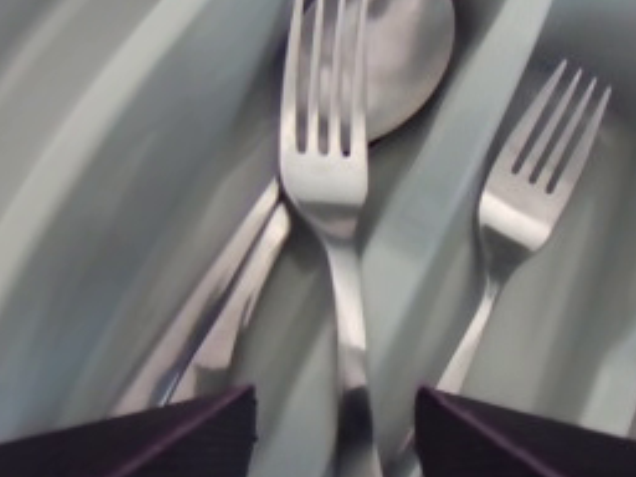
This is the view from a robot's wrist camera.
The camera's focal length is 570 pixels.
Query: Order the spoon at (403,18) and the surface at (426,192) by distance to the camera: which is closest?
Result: the surface at (426,192)
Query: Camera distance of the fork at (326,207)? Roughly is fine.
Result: about 5 inches
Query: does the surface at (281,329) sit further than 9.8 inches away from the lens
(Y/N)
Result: N
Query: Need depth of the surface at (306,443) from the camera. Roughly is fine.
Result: about 5 inches
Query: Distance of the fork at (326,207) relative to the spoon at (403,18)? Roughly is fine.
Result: about 2 inches
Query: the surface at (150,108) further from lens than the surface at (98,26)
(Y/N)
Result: N
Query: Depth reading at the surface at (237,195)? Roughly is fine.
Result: about 6 inches
